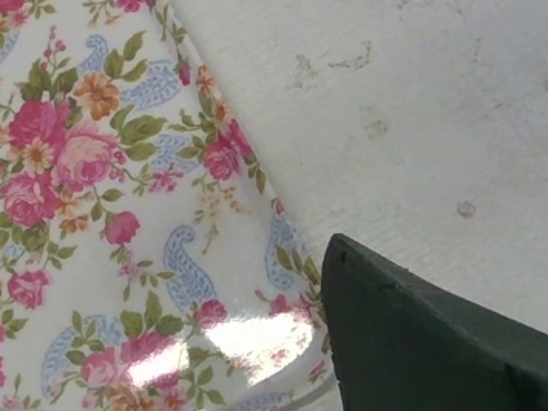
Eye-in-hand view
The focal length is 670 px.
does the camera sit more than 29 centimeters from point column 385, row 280 nope
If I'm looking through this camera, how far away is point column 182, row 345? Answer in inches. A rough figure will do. about 11 inches
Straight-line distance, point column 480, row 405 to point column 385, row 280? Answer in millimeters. about 34 millimeters
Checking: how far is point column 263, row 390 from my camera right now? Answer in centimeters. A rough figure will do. about 26 centimeters
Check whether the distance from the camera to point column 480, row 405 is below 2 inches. nope
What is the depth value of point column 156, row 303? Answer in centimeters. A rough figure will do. about 28 centimeters
